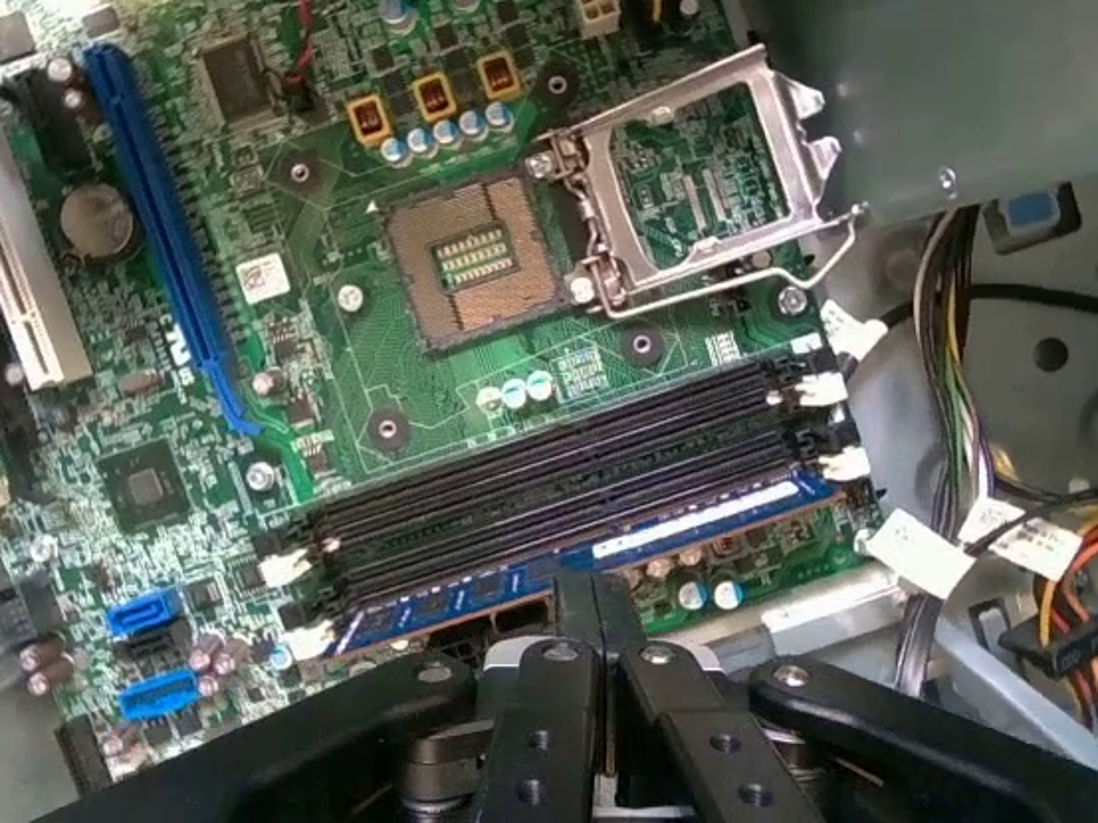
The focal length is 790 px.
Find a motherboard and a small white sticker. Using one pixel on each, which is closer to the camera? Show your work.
Motherboard: at (357, 272), depth ≈ 21.9 cm
Small white sticker: at (906, 546), depth ≈ 19.2 cm
Compare the depths: 19.2 < 21.9
Closer to the camera: small white sticker
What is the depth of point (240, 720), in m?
0.228
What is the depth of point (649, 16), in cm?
19.6
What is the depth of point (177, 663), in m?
0.225
